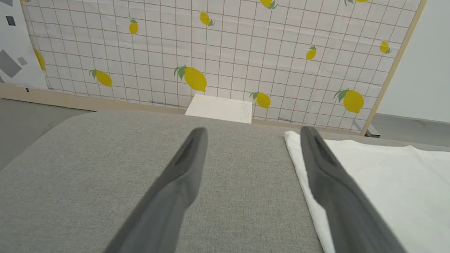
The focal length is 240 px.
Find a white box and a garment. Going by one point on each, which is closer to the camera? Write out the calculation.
White box: at (221, 108), depth ≈ 85.0 cm
Garment: at (418, 194), depth ≈ 28.1 cm
Compare the depths: 28.1 < 85.0
Answer: garment
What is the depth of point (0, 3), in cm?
73.7
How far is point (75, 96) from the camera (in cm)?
94.0
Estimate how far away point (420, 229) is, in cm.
23.8
